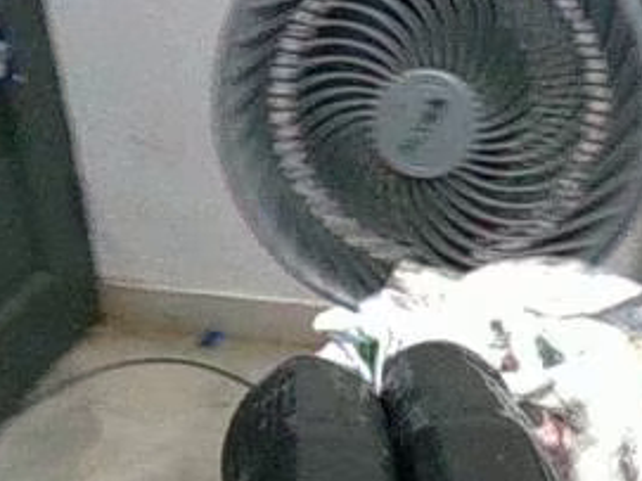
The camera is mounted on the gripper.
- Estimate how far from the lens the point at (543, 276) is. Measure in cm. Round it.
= 12
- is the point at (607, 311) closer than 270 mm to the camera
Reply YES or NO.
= YES
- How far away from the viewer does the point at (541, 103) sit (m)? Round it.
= 0.53
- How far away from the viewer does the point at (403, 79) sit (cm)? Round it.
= 54
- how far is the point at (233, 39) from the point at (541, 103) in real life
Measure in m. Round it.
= 0.17
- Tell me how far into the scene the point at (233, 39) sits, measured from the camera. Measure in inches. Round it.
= 22
